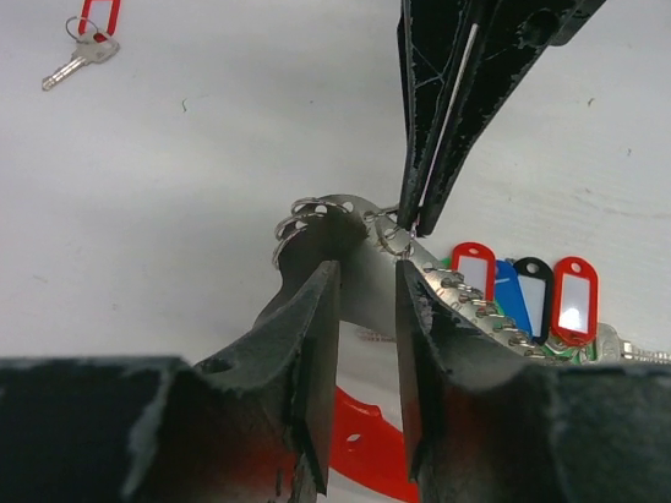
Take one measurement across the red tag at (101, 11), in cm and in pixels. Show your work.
True size: about 2.4 cm
Opposite edges: (82, 8), (117, 15)
Size in the image = sqrt((117 - 82)^2 + (15 - 8)^2) = 36 px
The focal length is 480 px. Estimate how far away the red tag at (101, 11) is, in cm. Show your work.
Distance from the camera = focal length * true size / size in the image = 480 * 2.4 / 36 = 32.0 cm
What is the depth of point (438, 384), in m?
0.060
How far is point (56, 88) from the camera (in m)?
0.291
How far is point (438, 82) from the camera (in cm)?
12.9
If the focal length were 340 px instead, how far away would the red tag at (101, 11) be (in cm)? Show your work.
Distance from the camera = focal length * true size / size in the image = 340 * 2.4 / 36 = 22.7 cm
